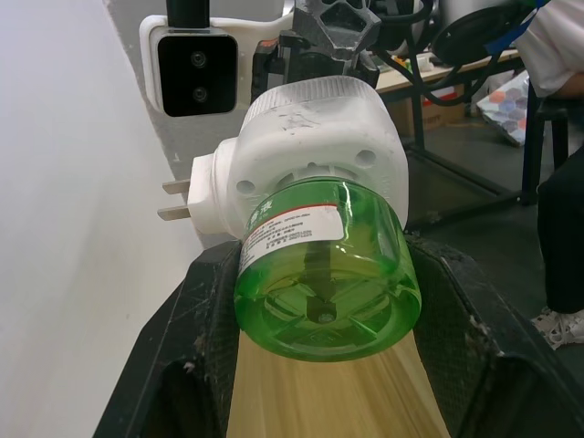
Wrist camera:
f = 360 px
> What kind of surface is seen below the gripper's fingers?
It is a light brown surface that looks like wood.
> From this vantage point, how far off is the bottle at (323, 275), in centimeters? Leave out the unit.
7.2
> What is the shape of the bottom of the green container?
Round
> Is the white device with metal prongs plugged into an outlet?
No, its metal prongs are exposed and not plugged into anything.
